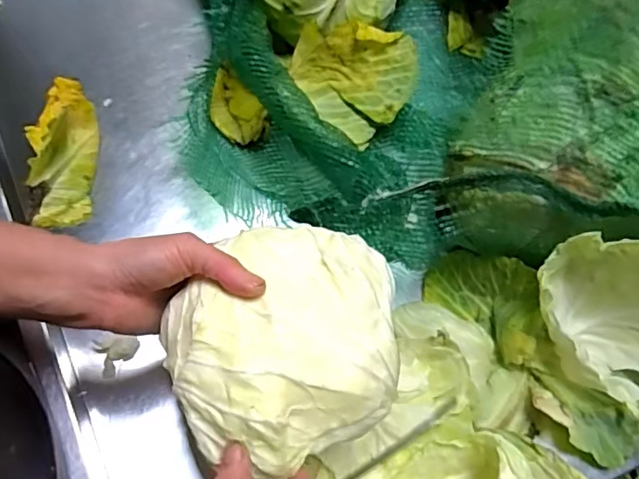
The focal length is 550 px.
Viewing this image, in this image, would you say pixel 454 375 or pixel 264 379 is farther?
pixel 454 375

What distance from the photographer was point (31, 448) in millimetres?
346

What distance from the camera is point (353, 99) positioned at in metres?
0.60

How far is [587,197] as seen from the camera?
47.2 cm

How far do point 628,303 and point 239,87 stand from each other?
43.4 centimetres

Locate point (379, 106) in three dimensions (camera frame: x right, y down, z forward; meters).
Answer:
(0.060, -0.135, 0.594)

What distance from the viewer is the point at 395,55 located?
1.955 feet

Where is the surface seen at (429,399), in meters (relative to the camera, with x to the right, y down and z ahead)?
(0.092, 0.137, 0.465)

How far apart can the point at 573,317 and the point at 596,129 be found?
166 millimetres

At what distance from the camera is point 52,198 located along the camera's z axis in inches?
21.09

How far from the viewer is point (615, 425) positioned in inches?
19.15

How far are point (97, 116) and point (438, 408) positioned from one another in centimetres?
45.1

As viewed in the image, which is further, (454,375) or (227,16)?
(227,16)

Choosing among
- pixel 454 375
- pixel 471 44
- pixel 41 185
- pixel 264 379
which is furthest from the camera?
pixel 471 44

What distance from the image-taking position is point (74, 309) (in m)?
0.34

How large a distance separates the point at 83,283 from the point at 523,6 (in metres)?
0.53

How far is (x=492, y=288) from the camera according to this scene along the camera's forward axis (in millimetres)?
547

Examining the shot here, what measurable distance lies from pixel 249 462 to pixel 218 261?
0.13 m

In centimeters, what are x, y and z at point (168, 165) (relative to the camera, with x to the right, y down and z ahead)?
(-15.9, -7.6, 57.8)

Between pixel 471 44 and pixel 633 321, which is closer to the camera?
pixel 633 321

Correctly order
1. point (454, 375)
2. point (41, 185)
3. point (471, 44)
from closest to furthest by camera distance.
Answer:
point (454, 375), point (41, 185), point (471, 44)

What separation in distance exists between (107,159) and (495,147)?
0.38 meters

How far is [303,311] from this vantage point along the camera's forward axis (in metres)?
0.35
